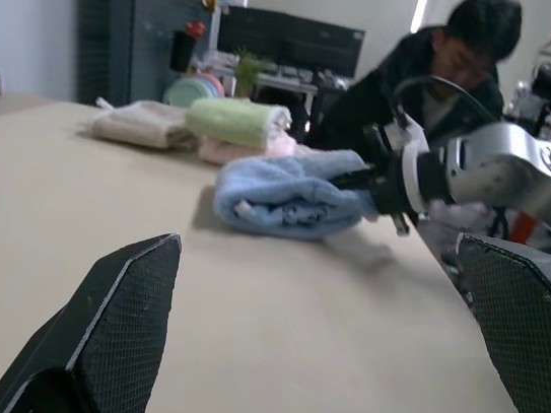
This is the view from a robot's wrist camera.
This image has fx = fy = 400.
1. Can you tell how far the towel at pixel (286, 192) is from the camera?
The z-distance from the camera to the towel at pixel (286, 192) is 38.6 cm.
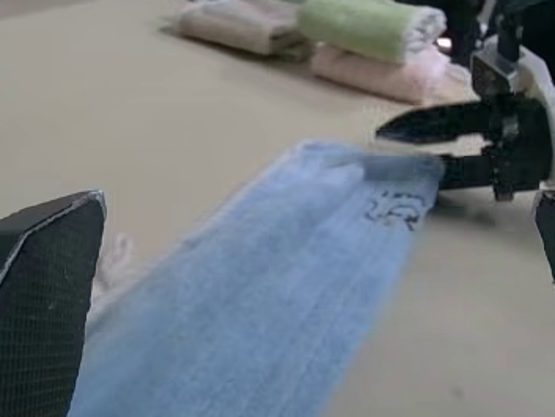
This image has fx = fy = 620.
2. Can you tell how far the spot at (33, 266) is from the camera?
The z-distance from the camera to the spot at (33, 266) is 7.6 cm.
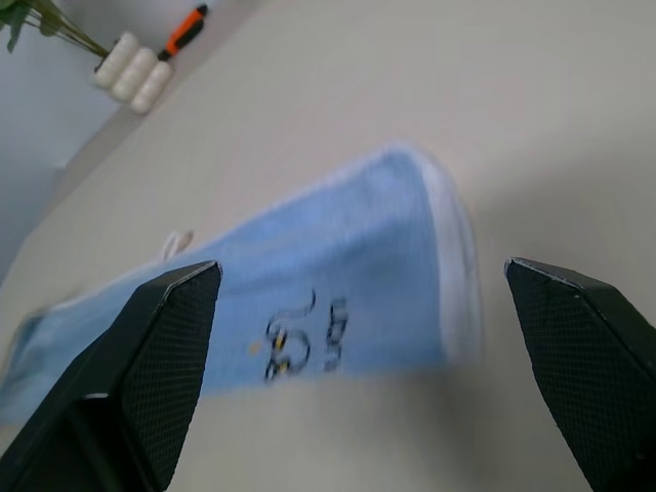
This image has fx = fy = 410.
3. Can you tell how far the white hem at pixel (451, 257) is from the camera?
The z-distance from the camera to the white hem at pixel (451, 257) is 15.0 cm.
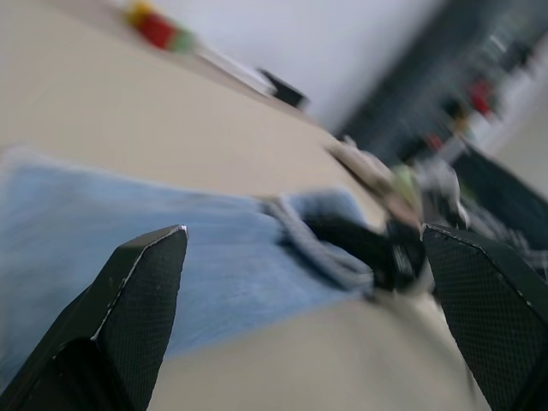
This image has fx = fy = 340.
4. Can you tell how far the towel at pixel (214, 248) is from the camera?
The z-distance from the camera to the towel at pixel (214, 248) is 19.1 cm.
